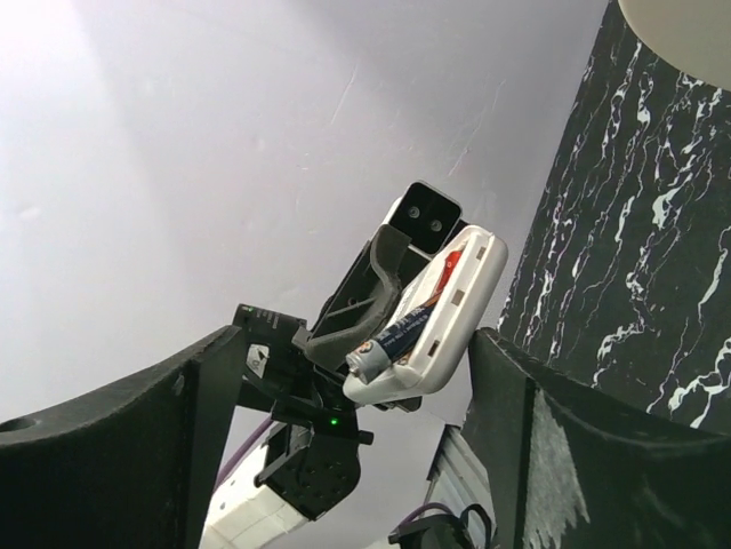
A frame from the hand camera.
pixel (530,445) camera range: 86 mm.
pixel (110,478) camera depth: 73 mm.
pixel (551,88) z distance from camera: 741 mm.
